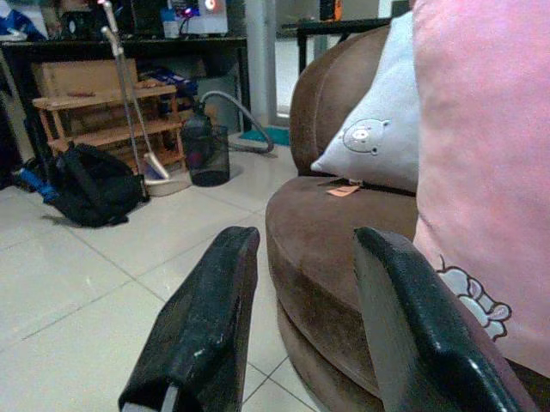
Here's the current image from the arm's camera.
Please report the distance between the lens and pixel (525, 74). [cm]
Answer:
I'd say 26 centimeters.
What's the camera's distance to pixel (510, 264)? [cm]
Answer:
28 centimeters, roughly.
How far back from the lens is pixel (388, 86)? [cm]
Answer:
I'd say 66 centimeters.
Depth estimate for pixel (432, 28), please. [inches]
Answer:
That's 13 inches.
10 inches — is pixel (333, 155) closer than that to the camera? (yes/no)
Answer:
no
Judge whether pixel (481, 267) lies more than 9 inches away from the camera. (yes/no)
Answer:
yes
